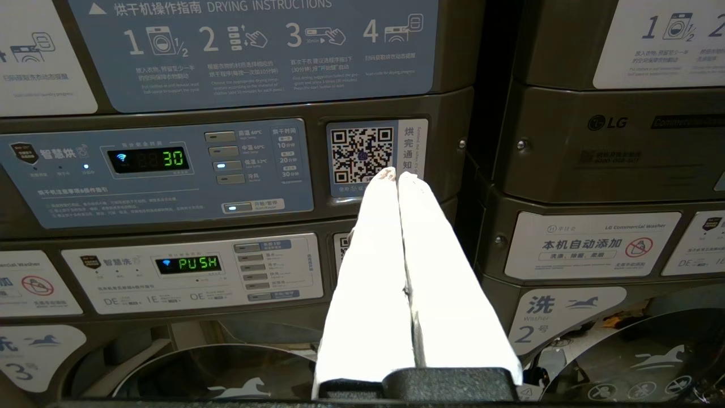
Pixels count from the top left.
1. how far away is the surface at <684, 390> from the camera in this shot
703 millimeters
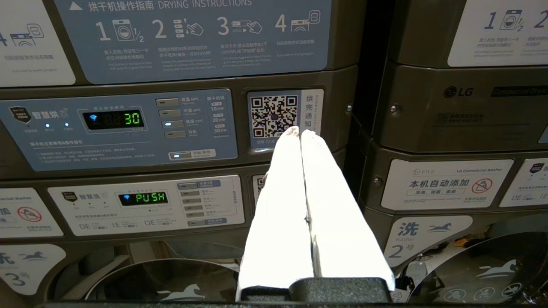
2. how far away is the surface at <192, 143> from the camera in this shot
385 millimeters
